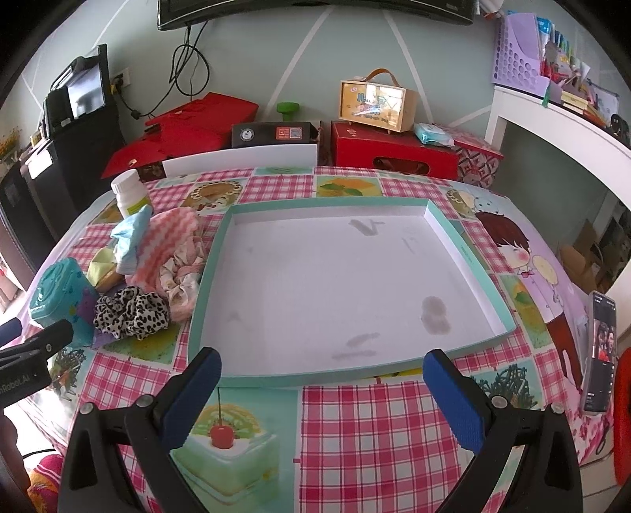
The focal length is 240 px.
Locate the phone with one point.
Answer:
[602, 353]

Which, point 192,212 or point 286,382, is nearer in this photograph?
point 286,382

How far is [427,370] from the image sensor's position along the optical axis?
0.098 m

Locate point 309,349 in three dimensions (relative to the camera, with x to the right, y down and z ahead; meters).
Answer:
(-0.009, 0.060, 0.201)

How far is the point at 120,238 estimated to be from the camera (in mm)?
209

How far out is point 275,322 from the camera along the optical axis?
218 millimetres

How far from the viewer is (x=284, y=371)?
0.614 feet

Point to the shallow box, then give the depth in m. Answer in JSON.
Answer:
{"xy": [462, 248], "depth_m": 0.259}

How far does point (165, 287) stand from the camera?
21.1 centimetres

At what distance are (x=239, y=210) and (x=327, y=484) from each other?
32.0cm

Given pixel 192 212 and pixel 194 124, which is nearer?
pixel 192 212

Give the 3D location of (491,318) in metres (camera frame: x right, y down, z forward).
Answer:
(0.185, 0.043, 0.210)

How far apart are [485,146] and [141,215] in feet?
2.806

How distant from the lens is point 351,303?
0.233 m

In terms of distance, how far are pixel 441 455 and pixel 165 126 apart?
768 millimetres

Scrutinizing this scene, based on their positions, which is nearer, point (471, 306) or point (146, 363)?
point (146, 363)

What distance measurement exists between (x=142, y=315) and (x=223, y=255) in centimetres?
12.3

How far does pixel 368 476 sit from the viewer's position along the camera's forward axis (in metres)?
0.126

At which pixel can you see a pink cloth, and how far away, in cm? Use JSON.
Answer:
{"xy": [166, 241], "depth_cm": 24.3}

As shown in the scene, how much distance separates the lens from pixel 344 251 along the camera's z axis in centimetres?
28.3
